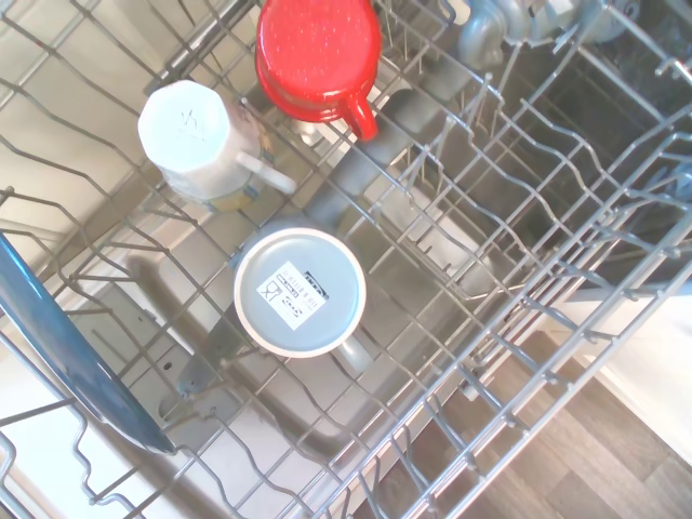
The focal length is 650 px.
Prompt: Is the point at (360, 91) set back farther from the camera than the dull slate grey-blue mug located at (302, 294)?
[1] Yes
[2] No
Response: 1

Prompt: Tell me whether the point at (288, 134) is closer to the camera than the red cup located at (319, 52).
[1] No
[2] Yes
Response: 1

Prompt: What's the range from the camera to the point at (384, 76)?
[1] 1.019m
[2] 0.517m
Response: 2

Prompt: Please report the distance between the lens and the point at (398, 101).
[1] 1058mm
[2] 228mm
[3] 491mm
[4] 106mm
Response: 3

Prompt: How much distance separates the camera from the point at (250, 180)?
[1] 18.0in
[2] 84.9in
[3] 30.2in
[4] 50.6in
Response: 1

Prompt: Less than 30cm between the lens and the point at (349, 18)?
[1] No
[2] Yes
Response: 1

